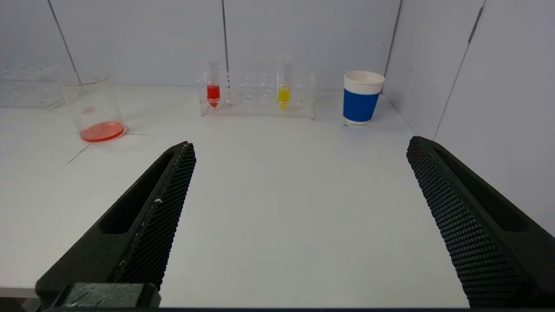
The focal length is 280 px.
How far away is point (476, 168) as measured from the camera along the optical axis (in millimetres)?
376

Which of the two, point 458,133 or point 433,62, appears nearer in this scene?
point 458,133

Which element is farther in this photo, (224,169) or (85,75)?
(85,75)

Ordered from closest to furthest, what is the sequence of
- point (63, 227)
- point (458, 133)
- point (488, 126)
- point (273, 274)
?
point (273, 274) → point (63, 227) → point (488, 126) → point (458, 133)

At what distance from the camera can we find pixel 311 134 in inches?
21.02

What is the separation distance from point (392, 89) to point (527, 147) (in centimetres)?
40.2

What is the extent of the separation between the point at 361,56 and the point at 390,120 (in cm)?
19.8

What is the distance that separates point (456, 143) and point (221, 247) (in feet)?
1.206

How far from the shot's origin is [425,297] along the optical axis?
27.0 centimetres

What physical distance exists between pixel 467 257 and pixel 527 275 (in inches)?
0.80

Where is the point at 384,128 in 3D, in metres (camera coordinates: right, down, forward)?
(0.211, -0.063, 0.566)

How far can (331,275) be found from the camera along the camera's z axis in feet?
0.948

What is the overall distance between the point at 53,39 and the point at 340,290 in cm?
84.9

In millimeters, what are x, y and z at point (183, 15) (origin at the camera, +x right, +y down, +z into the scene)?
(-221, -333, 648)

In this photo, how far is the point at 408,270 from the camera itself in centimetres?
29.5

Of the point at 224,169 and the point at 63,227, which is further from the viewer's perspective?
the point at 224,169

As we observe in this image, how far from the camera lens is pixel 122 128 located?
20.47 inches

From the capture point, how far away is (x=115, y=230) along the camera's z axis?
8.3 cm

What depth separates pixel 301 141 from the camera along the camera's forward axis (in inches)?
20.13

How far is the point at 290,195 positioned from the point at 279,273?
0.401 feet

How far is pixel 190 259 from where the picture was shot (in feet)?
0.987

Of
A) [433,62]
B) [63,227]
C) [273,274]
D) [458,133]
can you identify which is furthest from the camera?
[433,62]

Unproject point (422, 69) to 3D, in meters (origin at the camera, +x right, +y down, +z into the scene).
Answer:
(0.269, -0.170, 0.531)
